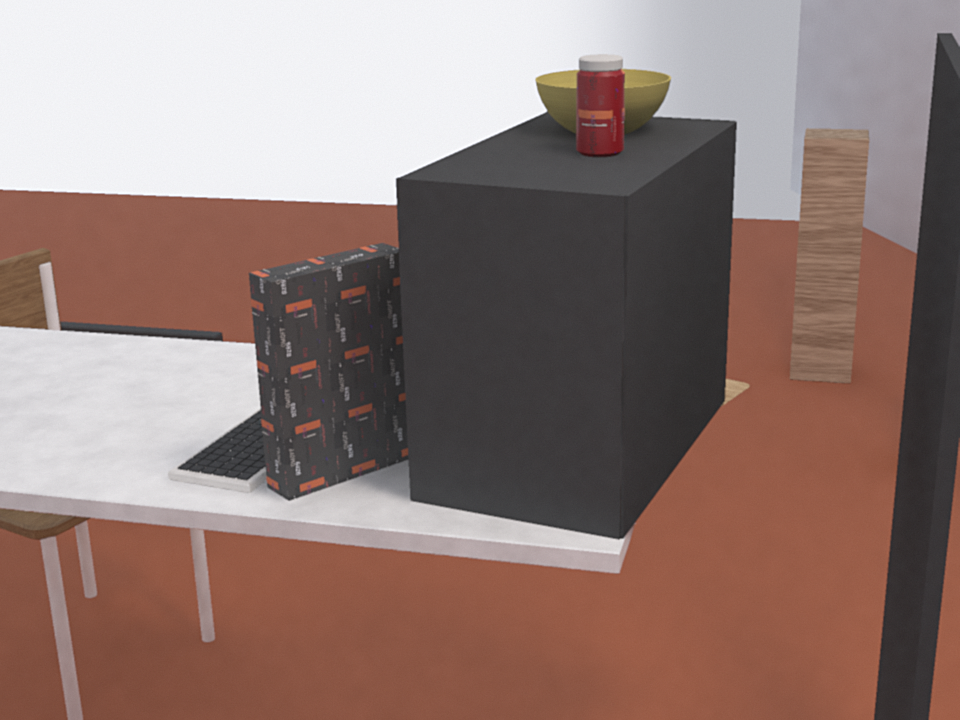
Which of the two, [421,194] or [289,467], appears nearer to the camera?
[421,194]

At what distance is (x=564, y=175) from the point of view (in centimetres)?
160.0

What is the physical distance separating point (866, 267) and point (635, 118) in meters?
4.038

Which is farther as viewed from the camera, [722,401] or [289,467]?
[722,401]

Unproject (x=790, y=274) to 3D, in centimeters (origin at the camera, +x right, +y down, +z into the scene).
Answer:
(128.3, -35.3, 550.8)

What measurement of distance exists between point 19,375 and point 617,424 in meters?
1.140

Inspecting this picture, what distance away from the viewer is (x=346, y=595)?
10.333 ft

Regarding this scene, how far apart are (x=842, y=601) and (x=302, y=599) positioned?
125.4 cm

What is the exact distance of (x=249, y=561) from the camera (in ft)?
10.881

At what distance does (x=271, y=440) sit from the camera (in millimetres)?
1759

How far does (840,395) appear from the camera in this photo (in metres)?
4.251

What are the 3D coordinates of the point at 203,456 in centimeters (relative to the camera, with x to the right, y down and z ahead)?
(-38.7, 13.5, 186.5)

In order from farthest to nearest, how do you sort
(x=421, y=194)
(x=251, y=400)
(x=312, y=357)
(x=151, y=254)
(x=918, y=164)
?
(x=151, y=254) > (x=918, y=164) > (x=251, y=400) > (x=312, y=357) > (x=421, y=194)

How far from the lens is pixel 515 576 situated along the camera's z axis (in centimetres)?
321.5

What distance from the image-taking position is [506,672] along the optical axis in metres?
2.832

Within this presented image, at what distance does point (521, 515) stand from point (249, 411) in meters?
0.566

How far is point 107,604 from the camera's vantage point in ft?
10.291
